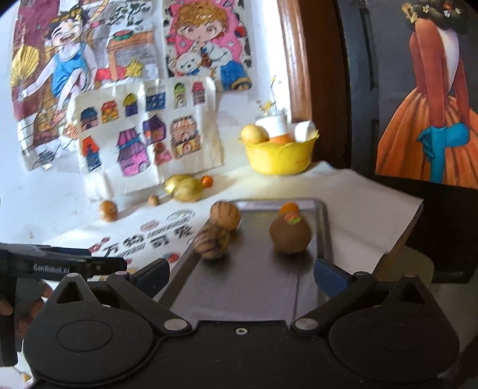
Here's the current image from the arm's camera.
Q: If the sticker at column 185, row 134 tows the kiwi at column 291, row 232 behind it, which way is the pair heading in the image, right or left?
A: left
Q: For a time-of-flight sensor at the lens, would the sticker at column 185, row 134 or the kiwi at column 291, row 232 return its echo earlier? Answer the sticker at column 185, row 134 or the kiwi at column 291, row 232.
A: the kiwi
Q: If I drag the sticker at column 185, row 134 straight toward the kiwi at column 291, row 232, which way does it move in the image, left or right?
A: right
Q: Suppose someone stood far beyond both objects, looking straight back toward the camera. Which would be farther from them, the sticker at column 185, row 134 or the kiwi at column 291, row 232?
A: the kiwi
